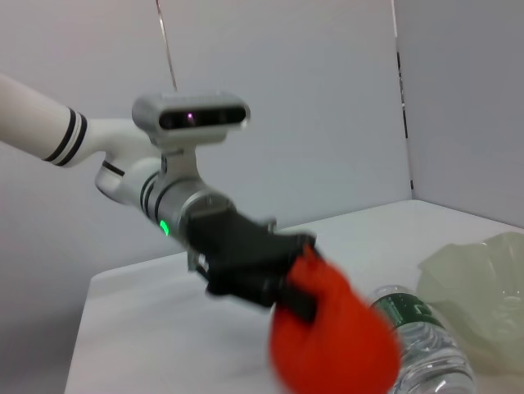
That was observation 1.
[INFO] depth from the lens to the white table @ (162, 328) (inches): 23
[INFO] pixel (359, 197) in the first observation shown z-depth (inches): 38
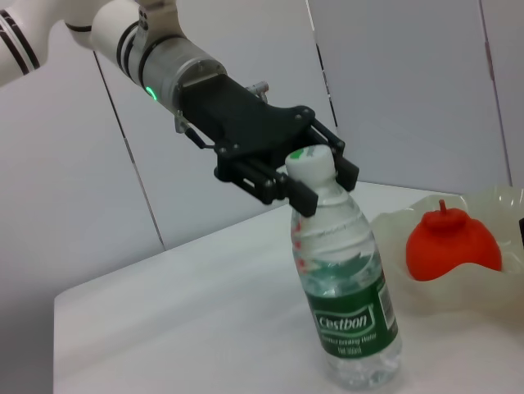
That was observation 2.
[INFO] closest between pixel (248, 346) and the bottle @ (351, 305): bottle @ (351, 305)
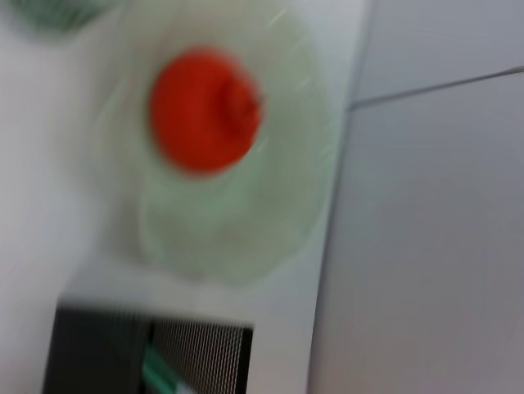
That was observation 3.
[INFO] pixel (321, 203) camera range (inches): 16
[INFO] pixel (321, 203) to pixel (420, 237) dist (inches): 4
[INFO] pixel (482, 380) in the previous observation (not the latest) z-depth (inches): 14
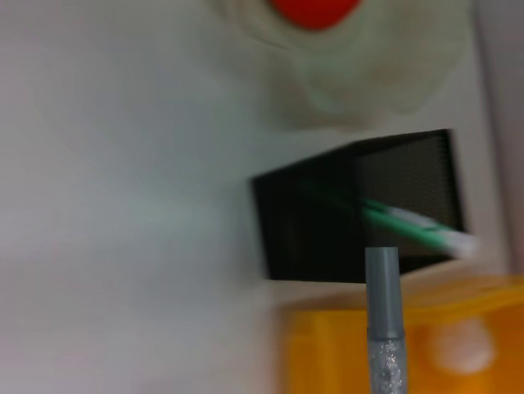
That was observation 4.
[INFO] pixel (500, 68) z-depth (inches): 18
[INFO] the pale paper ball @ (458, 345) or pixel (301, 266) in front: pixel (301, 266)
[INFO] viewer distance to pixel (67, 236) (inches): 11
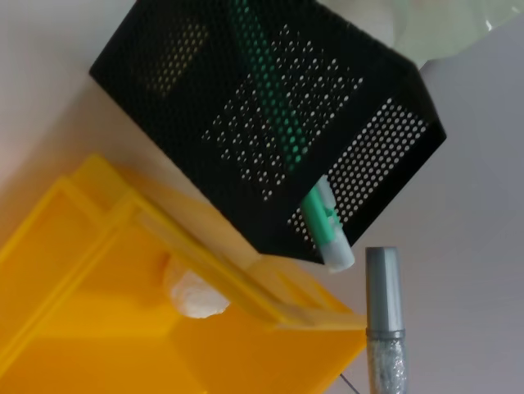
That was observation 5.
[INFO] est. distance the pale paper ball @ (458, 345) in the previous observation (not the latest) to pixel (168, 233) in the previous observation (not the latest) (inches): 9
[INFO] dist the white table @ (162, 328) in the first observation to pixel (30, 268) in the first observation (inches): 14
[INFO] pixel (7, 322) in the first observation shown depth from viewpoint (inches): 32
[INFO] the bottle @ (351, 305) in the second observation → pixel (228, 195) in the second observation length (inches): 25
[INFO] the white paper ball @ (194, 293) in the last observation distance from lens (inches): 12
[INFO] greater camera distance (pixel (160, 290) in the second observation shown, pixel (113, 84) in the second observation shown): pixel (113, 84) in the second observation shown
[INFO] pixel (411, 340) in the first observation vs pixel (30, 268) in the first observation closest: pixel (411, 340) in the first observation
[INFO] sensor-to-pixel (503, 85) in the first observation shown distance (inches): 27
